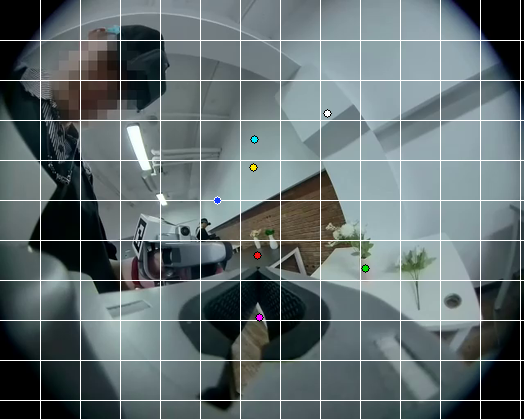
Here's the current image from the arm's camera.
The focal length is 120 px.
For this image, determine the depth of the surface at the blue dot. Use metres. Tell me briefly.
The depth is 3.04 m.
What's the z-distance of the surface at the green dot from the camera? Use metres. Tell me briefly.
Estimated at 0.42 m.
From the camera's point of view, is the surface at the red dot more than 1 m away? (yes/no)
yes
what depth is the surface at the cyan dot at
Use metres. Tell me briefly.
1.43 m.
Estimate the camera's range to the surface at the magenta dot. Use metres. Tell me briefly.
It's roughly 1.24 m from the lens.
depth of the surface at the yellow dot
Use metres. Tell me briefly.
The depth is 1.60 m.
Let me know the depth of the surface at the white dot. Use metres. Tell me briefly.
The camera is 0.58 m from the surface at the white dot.
